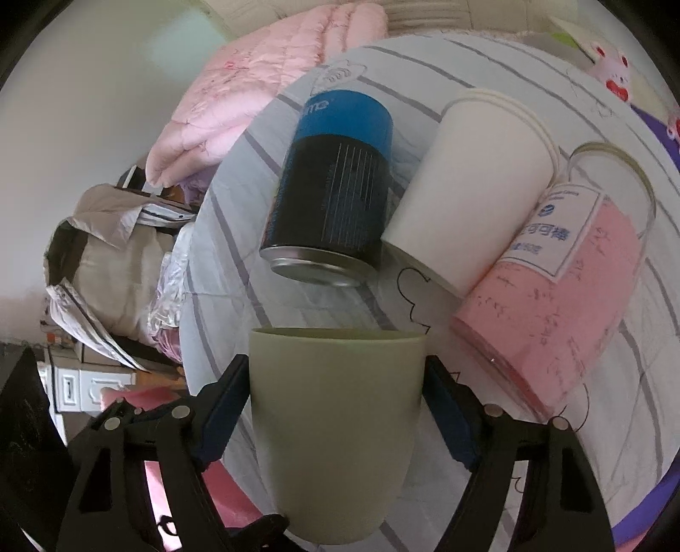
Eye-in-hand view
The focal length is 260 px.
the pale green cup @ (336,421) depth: 7.9 cm
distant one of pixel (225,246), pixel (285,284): Pixel (225,246)
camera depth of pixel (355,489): 8.0 cm
